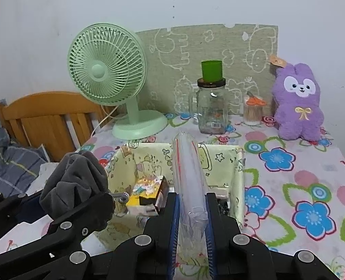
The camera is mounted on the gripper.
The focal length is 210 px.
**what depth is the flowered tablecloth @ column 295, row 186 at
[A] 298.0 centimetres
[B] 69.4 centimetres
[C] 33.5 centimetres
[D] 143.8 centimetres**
C

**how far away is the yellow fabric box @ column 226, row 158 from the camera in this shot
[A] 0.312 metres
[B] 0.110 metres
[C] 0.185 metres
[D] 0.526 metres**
A

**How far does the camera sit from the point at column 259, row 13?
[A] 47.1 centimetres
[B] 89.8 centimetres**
A

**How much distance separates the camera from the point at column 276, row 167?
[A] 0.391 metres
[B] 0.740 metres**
A

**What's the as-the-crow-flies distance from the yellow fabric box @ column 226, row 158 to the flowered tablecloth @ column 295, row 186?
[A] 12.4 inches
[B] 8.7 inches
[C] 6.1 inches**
C

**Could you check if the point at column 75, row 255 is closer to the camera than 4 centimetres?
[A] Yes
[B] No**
B

